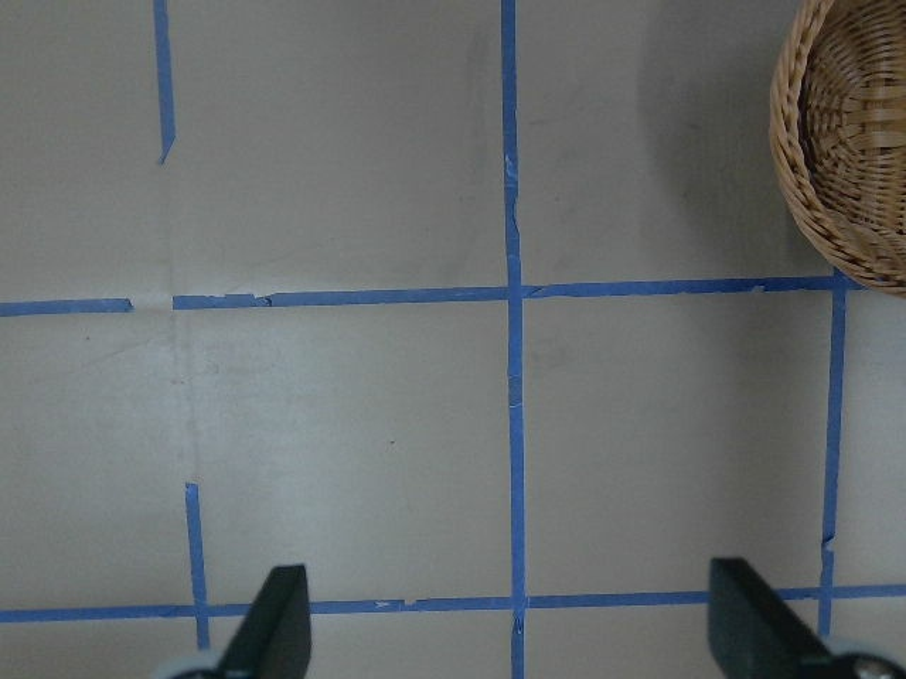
### how far left-right is the basket at [838, 91] relative to the hand
Measure in meters.
Right by 0.249 metres

### wrist camera vertical offset from the gripper axis to the basket at [838, 91]
Measure in meters.
Up by 0.201 metres

### How far away along the pointing direction is the basket at [838, 91] from the gripper fingertips? Measure in meters.
0.304 metres

